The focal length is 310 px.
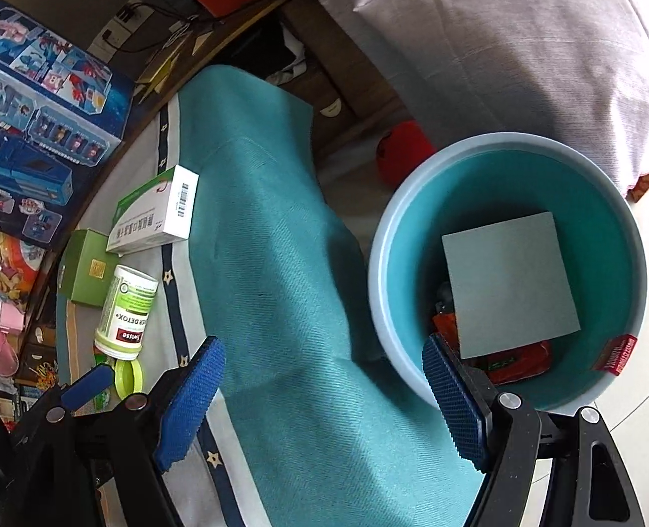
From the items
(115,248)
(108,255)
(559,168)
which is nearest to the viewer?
(559,168)

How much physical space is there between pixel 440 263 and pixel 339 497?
292 millimetres

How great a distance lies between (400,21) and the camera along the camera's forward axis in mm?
275

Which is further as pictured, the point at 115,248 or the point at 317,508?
the point at 115,248

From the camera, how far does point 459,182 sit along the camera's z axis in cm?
26.7

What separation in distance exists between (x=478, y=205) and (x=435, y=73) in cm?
16.0

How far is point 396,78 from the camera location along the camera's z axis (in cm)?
39.6

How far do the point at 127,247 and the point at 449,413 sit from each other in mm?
355

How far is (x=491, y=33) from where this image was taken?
202 millimetres

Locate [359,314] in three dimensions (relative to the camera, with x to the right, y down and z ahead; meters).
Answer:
(0.030, 0.044, 0.261)

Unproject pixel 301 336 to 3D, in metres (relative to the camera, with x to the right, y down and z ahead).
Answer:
(-0.015, 0.047, 0.198)

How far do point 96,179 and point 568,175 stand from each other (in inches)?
28.26

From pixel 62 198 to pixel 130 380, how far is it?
47.2cm

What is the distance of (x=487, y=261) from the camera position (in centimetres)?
30.1

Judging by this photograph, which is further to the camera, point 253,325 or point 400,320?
point 400,320

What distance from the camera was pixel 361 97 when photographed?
571mm

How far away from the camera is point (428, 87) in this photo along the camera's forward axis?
0.327 metres

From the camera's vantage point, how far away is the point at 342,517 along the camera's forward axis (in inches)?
5.93

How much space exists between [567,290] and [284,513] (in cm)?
33.3

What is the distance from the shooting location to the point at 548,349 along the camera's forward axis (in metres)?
0.245

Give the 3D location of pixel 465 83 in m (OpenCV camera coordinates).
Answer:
(0.148, -0.189, 0.259)

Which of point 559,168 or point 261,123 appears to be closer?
point 559,168

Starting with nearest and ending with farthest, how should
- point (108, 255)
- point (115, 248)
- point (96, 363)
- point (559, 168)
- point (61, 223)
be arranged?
point (559, 168) < point (96, 363) < point (115, 248) < point (108, 255) < point (61, 223)
